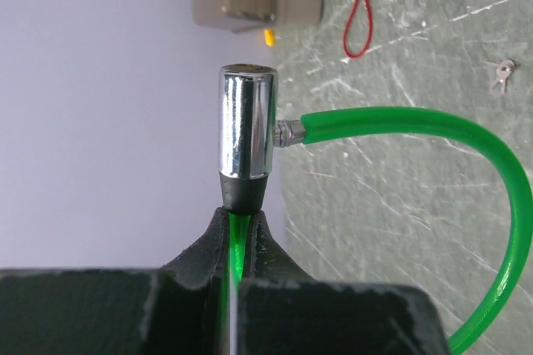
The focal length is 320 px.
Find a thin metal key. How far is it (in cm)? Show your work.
Location: (506, 66)
Endpoints: (500, 61), (504, 93)
Size in the image = √((504 - 500)² + (93 - 61)²) = 32 px
True size ≈ 3.7 cm
Depth = focal length · true size / size in the image = 320 · 3.7 / 32 = 37.0 cm
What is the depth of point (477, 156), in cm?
40.7
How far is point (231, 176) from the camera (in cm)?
12.5
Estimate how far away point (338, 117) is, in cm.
13.2
